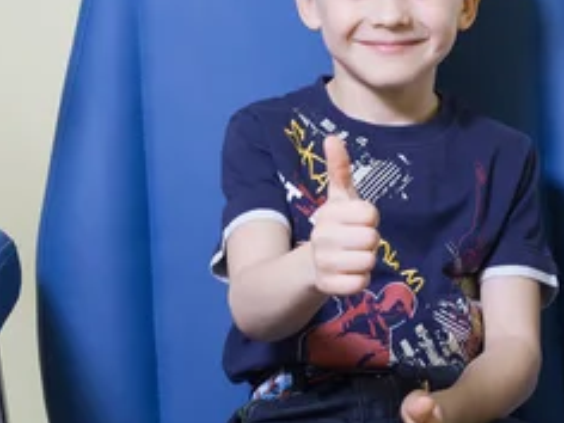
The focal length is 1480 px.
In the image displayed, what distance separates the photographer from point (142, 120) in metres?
1.34

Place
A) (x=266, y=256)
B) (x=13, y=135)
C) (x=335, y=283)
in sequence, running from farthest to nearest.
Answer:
(x=13, y=135), (x=266, y=256), (x=335, y=283)

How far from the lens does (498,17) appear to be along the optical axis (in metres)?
1.35

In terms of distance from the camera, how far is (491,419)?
3.78 ft

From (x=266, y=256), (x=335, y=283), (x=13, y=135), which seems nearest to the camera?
(x=335, y=283)

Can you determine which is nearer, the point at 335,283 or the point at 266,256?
the point at 335,283

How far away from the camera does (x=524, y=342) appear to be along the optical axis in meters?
1.18

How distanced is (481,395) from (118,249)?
353 millimetres

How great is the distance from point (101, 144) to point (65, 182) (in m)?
0.05

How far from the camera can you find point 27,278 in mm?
1921

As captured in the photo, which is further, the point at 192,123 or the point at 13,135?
the point at 13,135

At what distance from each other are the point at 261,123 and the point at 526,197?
0.23 m

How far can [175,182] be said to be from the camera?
1.33 meters

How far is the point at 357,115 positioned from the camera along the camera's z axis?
1.26 m

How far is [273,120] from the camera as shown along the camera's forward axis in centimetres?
125

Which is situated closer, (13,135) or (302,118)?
(302,118)

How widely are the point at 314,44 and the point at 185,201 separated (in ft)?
0.62

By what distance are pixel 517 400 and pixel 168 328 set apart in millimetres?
327

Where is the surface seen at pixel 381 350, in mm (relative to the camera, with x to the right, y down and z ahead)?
(79, 109, 1175)

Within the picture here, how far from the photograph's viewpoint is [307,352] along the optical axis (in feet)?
3.92

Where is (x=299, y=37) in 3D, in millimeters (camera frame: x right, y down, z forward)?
(16, -161, 1359)

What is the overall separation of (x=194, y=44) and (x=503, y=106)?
0.29 m

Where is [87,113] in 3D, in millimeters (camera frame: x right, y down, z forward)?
(-171, -87, 1309)
